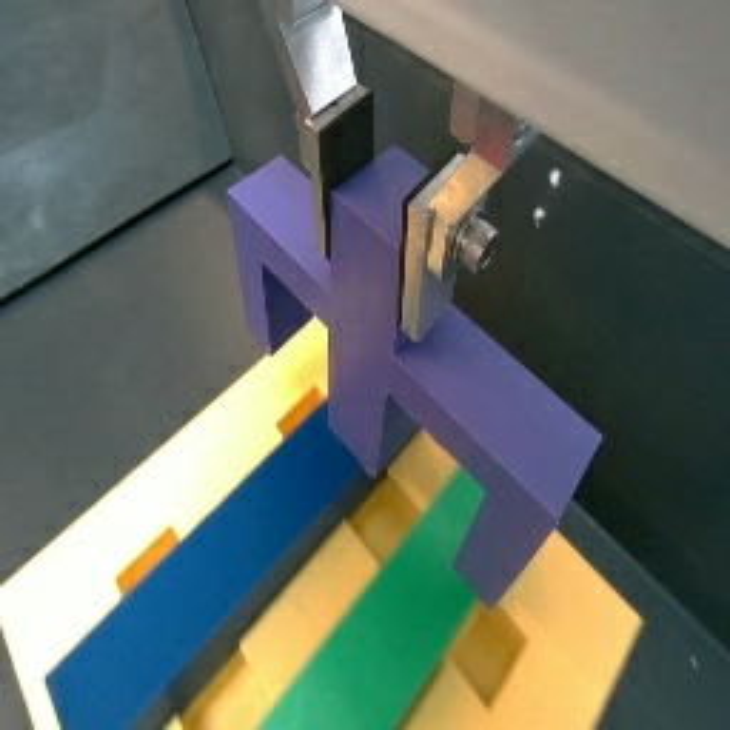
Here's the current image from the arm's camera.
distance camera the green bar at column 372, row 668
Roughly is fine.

18 centimeters

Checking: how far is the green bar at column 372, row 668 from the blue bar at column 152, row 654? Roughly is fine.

9 centimeters

